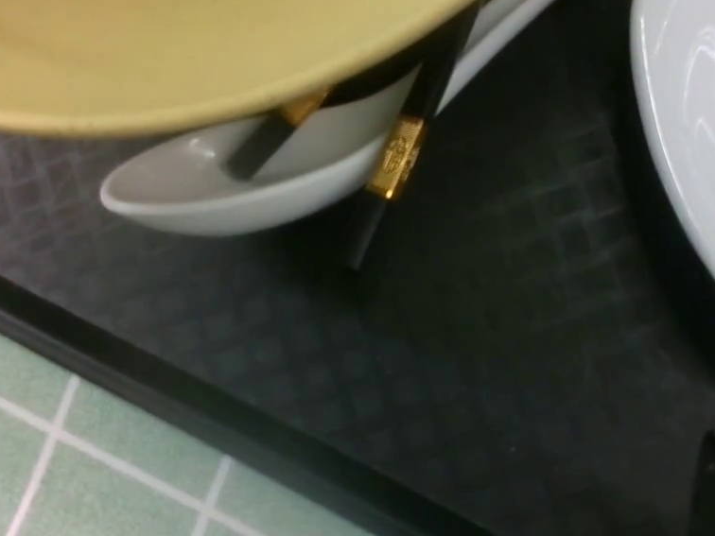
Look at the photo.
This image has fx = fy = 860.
* **true distance point (57, 506) to point (667, 440) (inches):** 6
* **larger camera distance point (20, 172) or point (667, 440):** point (20, 172)
* **point (236, 377) camera range (inches):** 9
* **camera-to-point (57, 506) distance (inches):** 9
* **depth reading for point (5, 469) (inches):** 10
* **point (303, 301) distance from lens (inches):** 9
